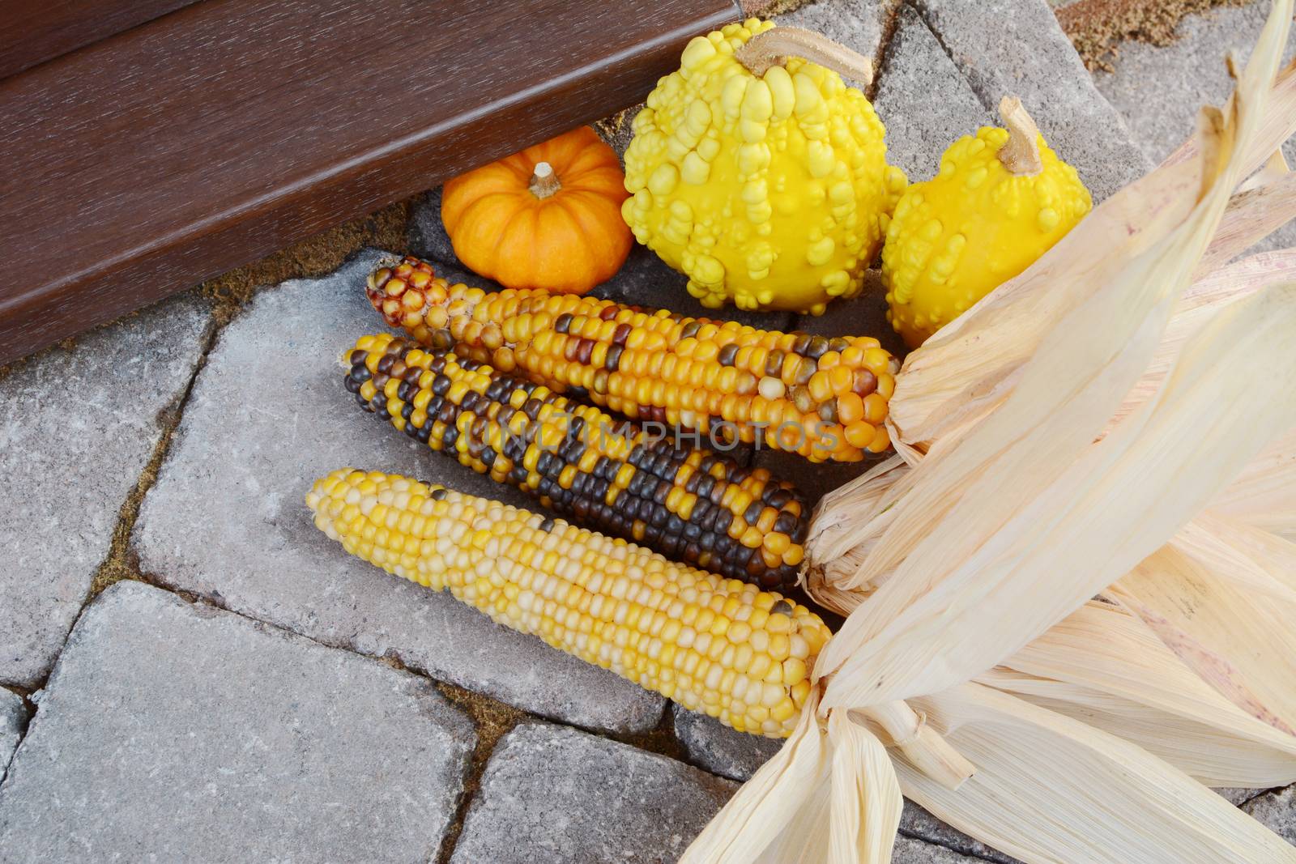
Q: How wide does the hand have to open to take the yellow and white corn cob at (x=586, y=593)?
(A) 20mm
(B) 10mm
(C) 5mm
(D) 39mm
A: D
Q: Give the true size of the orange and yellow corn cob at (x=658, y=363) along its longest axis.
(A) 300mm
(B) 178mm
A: B
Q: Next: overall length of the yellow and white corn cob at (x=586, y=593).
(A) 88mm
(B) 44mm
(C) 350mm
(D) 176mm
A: D
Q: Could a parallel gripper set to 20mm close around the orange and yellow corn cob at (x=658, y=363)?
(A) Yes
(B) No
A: B
